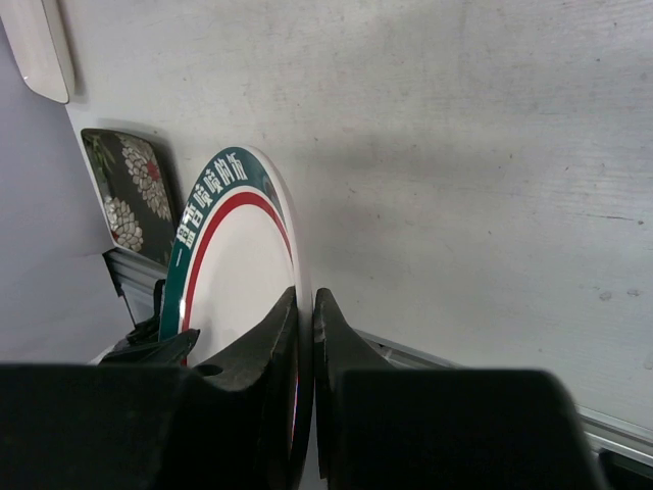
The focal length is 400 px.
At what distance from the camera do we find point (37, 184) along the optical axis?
2.189ft

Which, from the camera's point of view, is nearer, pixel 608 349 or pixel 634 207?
pixel 634 207

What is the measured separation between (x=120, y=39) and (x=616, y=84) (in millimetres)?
515

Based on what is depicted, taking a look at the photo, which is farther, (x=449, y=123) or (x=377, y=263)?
(x=377, y=263)

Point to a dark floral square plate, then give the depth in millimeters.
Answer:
(128, 189), 600 millimeters

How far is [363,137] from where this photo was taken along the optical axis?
33.2cm

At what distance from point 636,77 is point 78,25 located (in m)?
0.62

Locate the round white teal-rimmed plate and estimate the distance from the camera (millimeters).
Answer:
[230, 265], 225 millimeters

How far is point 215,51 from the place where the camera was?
0.39 m

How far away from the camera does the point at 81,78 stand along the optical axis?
57.5 centimetres

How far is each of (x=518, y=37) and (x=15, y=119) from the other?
0.73m

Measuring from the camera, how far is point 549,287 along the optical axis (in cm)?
28.8

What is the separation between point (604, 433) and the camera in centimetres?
30.7

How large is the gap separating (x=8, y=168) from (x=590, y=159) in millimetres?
781

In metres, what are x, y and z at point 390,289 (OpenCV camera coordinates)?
(0.060, 0.037, 0.381)

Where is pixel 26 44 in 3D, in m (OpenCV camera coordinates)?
(-0.439, -0.301, 0.577)

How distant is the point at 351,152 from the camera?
0.35 metres

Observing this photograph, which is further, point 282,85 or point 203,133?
point 203,133

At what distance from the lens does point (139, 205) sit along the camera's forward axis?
1.967 feet
